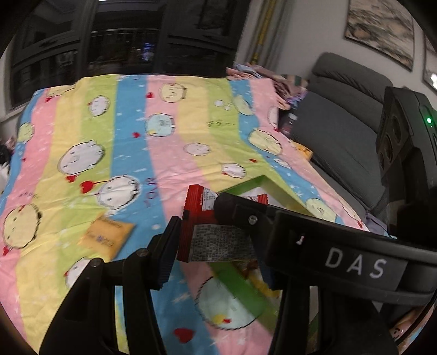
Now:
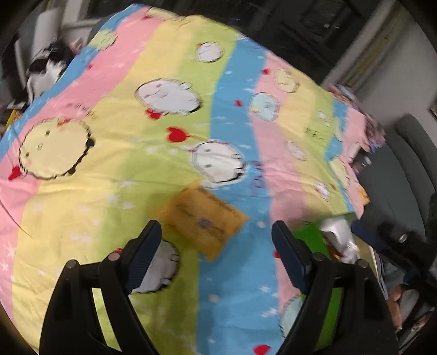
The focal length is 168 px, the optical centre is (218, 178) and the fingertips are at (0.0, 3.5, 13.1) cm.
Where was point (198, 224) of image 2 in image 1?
[96, 240]
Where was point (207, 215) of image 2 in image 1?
[102, 233]
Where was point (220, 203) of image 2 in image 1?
[109, 222]
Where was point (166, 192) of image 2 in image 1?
[84, 228]
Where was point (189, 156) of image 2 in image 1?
[95, 198]
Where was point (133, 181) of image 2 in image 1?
[66, 228]
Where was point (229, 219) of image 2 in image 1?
[114, 231]
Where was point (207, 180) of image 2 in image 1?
[110, 209]
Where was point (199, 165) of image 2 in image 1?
[103, 201]
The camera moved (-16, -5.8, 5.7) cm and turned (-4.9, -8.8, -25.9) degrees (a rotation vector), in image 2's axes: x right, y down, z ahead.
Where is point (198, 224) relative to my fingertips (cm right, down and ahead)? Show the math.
Match in image 1: (96, 240)
Lens distortion: too large to triangulate
Estimated depth: about 18.2 cm
Right of the camera: about -2.3 cm
Down from the camera: about 5.1 cm
Offset = (right, down, depth) - fingertips = (-2.3, 5.1, 18.2) - (0.0, 3.5, 13.1) = (-2.3, 1.6, 5.1) cm
Between the fingers? no
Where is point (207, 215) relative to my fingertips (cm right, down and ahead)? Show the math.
Match in image 1: (102, 233)
Lens distortion: too large to triangulate
Estimated depth: about 19.1 cm
Right of the camera = (x - centre x) * depth / focal length = (207 - 218) * 19.1 / 168 = -1.3 cm
Down from the camera = (y - centre y) * depth / focal length = (215 - 178) * 19.1 / 168 = 4.2 cm
Offset = (right, down, depth) - fingertips = (-1.3, 4.2, 19.1) - (0.0, 3.5, 13.1) = (-1.3, 0.7, 6.0) cm
Between the fingers? no
